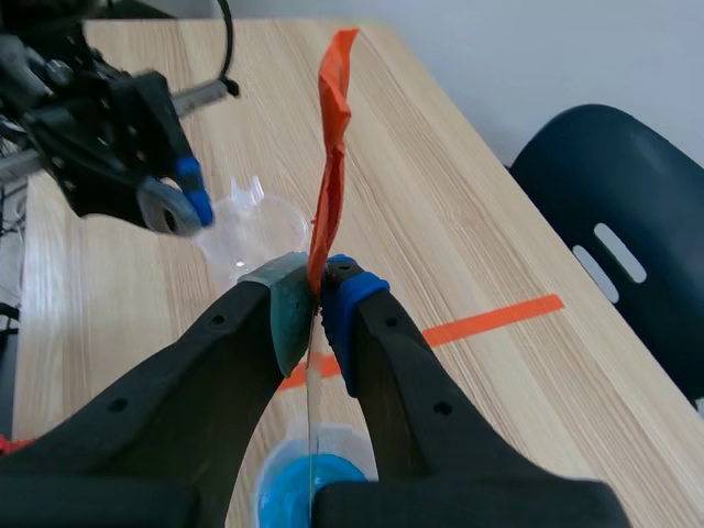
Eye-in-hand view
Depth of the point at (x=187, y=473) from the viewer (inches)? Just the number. 2.8
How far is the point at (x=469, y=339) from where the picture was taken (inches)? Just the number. 17.6
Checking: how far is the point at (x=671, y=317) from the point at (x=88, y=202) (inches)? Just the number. 27.1
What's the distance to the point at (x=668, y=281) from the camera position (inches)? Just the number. 22.8
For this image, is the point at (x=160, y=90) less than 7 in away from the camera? No.
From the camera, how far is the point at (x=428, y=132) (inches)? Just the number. 25.8
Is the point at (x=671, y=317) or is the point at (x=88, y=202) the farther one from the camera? point at (x=671, y=317)
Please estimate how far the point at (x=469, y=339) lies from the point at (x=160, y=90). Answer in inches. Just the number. 14.0
